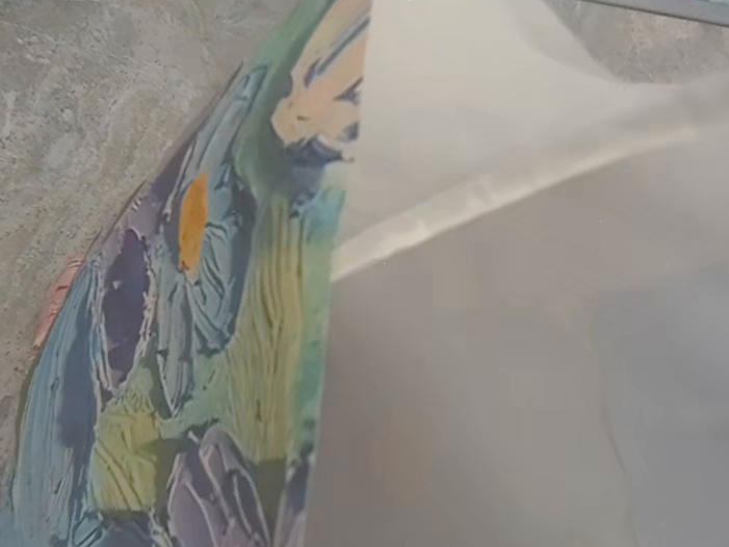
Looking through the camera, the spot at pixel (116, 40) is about 379 mm away.
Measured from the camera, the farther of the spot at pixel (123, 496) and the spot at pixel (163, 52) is the spot at pixel (163, 52).
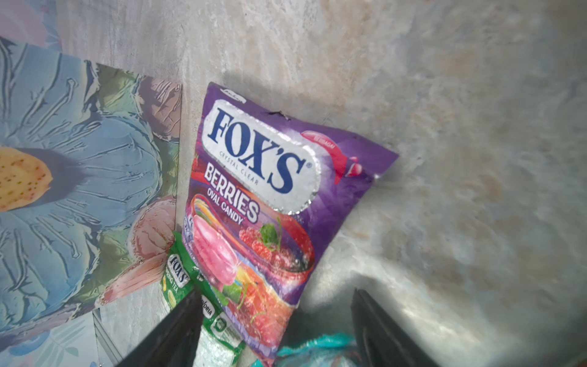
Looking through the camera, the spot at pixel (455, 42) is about 84 mm away.
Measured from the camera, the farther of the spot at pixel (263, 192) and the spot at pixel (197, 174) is the spot at pixel (197, 174).
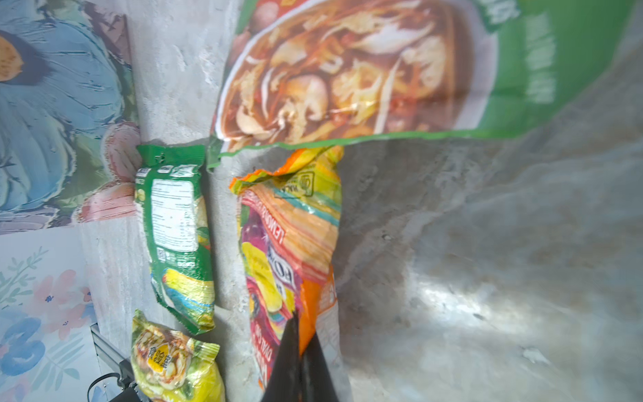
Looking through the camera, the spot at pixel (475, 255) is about 113 mm away.
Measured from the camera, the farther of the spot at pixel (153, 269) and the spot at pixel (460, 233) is the spot at pixel (153, 269).
